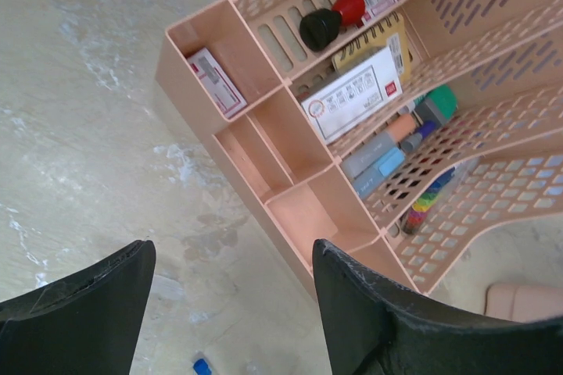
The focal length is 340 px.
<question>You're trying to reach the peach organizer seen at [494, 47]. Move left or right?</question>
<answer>Pretty sure it's right.</answer>
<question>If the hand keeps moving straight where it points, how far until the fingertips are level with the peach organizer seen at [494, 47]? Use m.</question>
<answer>0.210 m ahead.</answer>
